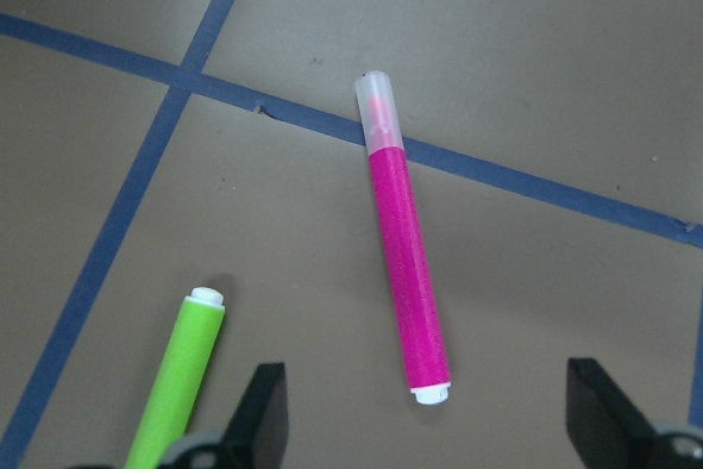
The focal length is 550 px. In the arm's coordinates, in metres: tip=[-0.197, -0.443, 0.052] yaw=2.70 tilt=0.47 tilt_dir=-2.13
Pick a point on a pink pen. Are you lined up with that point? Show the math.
Pink pen: at (424, 350)
Going straight down, the gripper lands at: (409, 383)
Error right in the image ~ 0.006 m
Error up in the image ~ 0.012 m
Image right, in the arm's axes = (cos(yaw), sin(yaw)) = (cos(2.70), sin(2.70)) = (-0.904, 0.427)
Image up, in the arm's axes = (-sin(yaw), cos(yaw)) = (-0.427, -0.904)
Move = error right * image right + error up * image up = 0.006 * (-0.904, 0.427) + 0.012 * (-0.427, -0.904) = (-0.011, -0.008) m
New position = tip + move = (-0.197, -0.443) + (-0.011, -0.008) = (-0.208, -0.451) m
Length of the move = sqrt((-0.011)**2 + (-0.008)**2) = 0.014 m
Lined up (within 0.02 m)? 0.014 < 0.02, so yes
